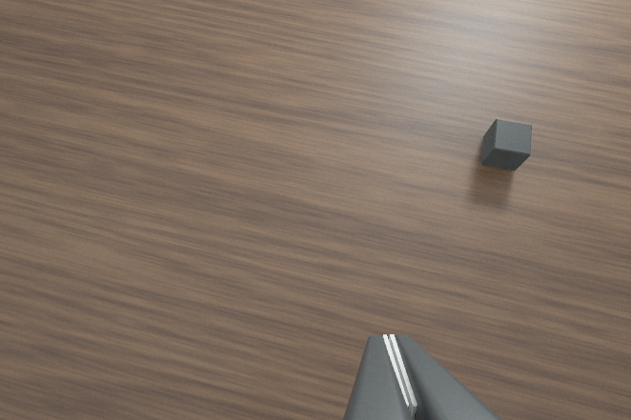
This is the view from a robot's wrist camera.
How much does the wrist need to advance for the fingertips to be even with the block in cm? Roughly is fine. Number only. 16
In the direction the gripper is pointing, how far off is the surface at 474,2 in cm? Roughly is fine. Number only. 28
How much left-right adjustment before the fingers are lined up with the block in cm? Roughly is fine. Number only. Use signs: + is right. +11
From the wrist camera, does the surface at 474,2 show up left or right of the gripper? right
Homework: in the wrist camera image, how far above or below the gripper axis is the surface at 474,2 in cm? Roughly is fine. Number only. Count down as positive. -8
